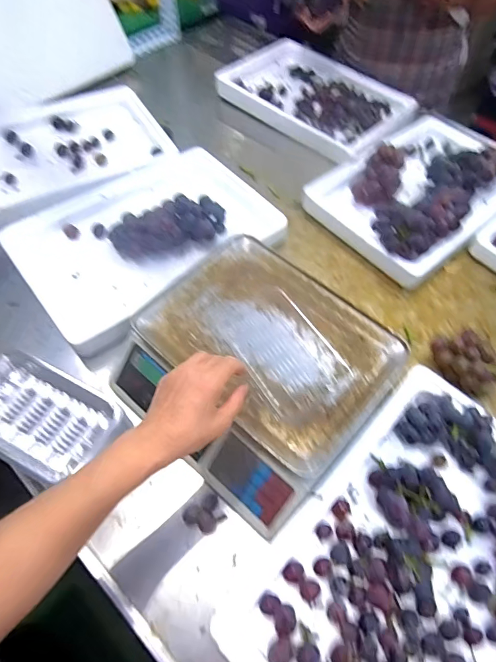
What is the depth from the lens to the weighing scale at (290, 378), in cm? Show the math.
Opposite edges: (153, 299), (342, 453)
Actual size across the view ≈ 35.3 cm
Size in the image = √((342 - 153)² + (453 - 299)²) = 244 px
Focal length ≈ 400 px
Distance = focal length · actual size / size in the image = 400 · 35.3 / 244 = 57.9 cm
